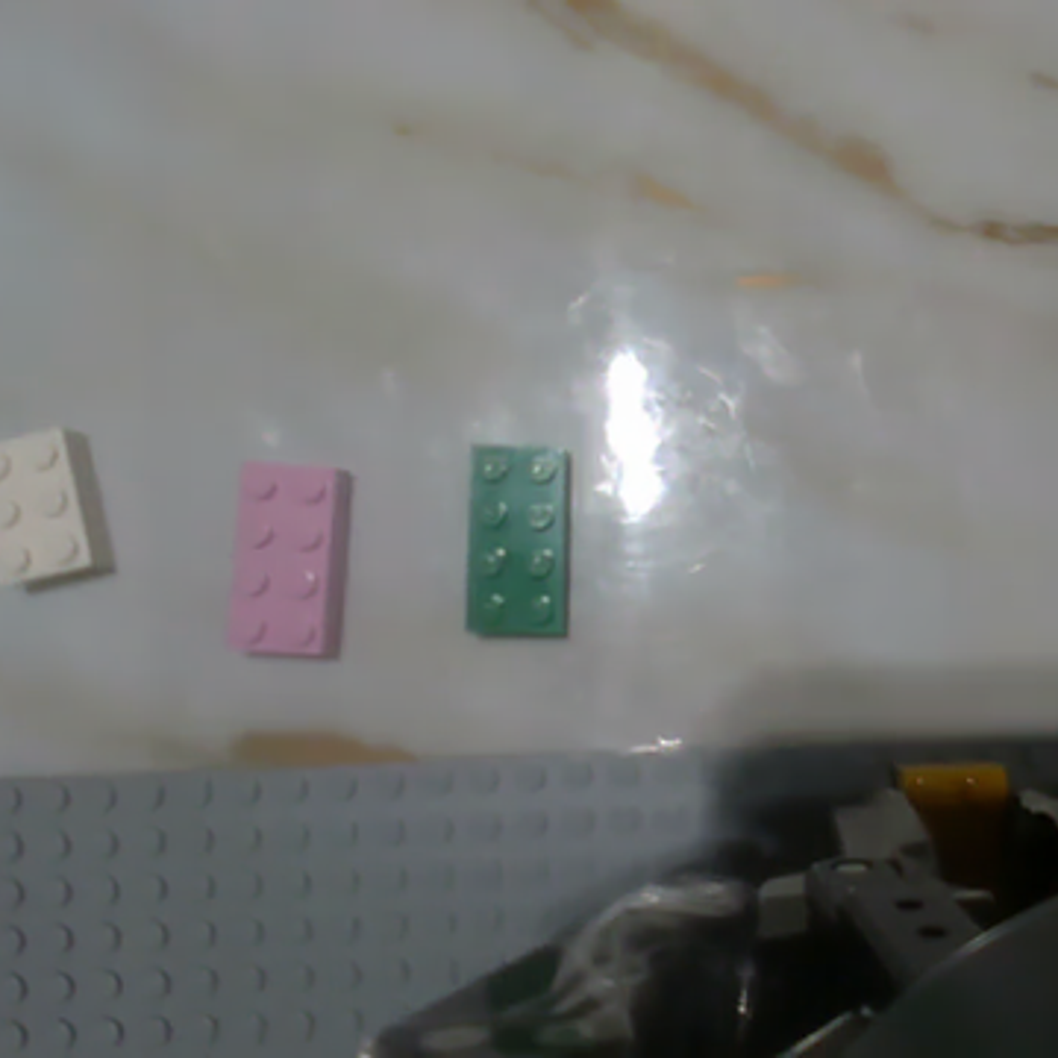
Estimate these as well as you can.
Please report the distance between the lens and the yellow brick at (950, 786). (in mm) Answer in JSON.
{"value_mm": 200}
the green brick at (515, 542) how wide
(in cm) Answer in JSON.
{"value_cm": 1.7}
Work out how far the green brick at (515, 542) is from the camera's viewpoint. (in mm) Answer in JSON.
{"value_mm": 225}
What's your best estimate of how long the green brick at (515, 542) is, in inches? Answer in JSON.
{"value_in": 1.3}
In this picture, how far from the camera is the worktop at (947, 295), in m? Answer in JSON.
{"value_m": 0.237}
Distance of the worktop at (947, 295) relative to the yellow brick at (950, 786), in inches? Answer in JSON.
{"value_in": 3.5}
